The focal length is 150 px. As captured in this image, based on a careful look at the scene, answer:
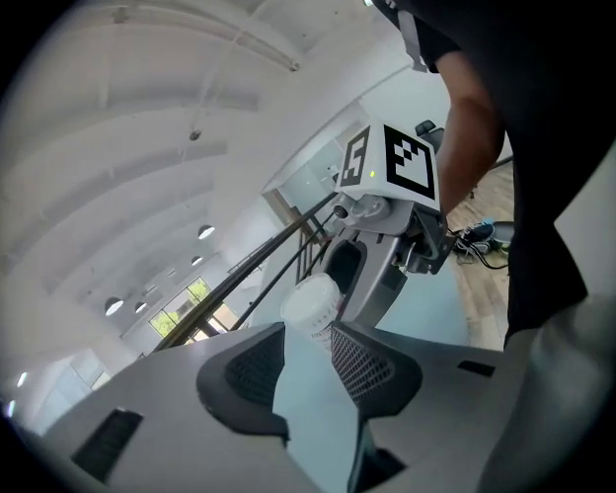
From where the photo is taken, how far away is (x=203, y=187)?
146.33 inches

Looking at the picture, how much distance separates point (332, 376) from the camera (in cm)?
27.1

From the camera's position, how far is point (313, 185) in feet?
15.725

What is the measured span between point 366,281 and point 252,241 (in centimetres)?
550.4

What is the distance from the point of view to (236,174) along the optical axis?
12.218 feet

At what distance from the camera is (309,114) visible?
2421 mm

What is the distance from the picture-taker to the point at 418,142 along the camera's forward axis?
113 millimetres

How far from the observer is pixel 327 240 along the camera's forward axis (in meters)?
1.475

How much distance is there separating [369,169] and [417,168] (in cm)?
4.9

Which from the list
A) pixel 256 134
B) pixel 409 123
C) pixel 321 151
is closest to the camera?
pixel 409 123

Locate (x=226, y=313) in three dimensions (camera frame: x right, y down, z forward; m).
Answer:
(-3.452, 2.850, 5.554)

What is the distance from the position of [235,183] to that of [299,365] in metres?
4.682

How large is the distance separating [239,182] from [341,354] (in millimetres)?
4684

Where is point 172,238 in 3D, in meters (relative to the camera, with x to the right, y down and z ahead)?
(-4.632, -0.278, 4.057)

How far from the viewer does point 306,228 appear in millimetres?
3704

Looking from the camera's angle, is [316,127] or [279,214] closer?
[316,127]

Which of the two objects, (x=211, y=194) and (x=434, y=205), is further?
(x=211, y=194)

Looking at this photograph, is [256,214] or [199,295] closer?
[256,214]

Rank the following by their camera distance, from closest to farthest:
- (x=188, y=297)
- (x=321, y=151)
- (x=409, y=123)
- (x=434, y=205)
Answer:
(x=434, y=205) < (x=409, y=123) < (x=321, y=151) < (x=188, y=297)

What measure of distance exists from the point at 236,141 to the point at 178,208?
2535 mm

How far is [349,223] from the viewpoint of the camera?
160 millimetres

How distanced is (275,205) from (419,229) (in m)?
4.972

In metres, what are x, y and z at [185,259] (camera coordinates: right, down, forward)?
(-5.040, 0.520, 5.099)
